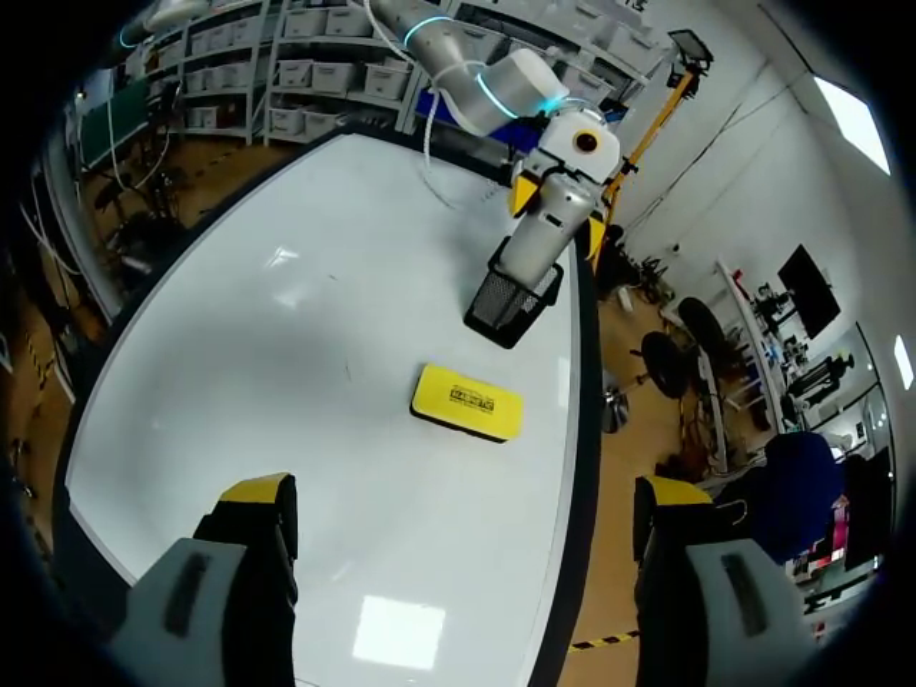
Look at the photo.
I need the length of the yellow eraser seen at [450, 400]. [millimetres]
Best guess, 111 millimetres.
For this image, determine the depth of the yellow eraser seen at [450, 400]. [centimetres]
28.7 centimetres from the camera.
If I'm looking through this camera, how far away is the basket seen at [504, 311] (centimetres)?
Somewhere near 33.1 centimetres.
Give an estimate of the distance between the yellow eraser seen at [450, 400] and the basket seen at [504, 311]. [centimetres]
Around 11.6 centimetres.
